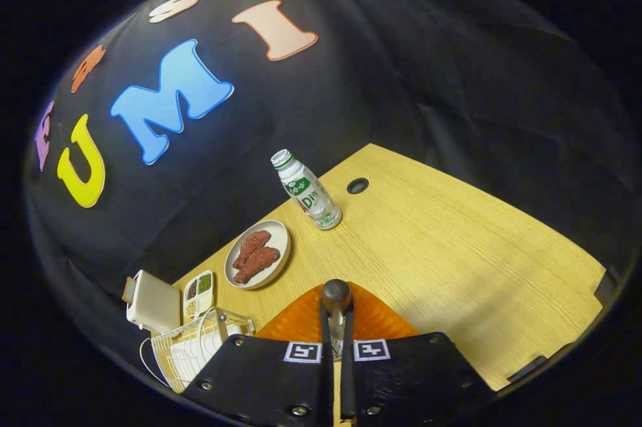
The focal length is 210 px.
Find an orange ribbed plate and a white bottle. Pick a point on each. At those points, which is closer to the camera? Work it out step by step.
Orange ribbed plate: at (299, 320), depth: about 9.3 cm
White bottle: at (308, 191), depth: about 37.0 cm
Compare the depths: 9.3 < 37.0
Closer to the camera: orange ribbed plate
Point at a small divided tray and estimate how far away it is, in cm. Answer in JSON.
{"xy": [199, 292], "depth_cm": 43.9}
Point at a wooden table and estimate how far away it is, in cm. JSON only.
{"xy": [468, 252], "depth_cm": 25.5}
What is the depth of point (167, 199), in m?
0.495
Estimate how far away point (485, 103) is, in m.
0.423
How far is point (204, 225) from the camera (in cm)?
58.4
